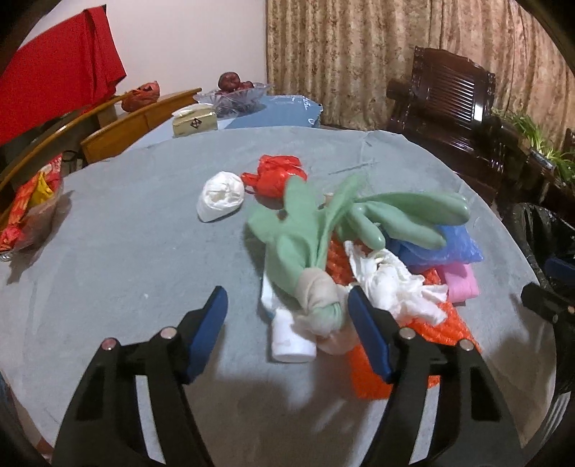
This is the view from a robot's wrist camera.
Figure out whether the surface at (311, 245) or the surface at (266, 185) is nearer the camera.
The surface at (311, 245).
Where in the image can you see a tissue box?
(194, 121)
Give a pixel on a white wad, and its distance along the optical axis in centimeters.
(221, 195), 24 centimeters
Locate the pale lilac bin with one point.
I can't tell, because I don't see any pale lilac bin.
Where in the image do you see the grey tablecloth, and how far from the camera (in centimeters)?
(126, 251), 22 centimeters
